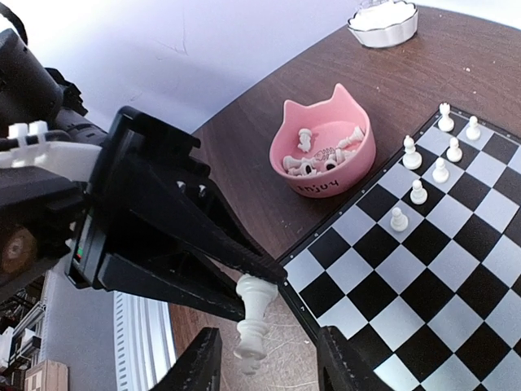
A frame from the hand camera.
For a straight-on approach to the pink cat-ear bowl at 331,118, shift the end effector 3.4 inches to the right and 1.4 inches up.
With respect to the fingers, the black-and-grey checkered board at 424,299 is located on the right.
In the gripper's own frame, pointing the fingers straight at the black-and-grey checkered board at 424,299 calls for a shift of 4.7 inches to the right and 2.2 inches down.
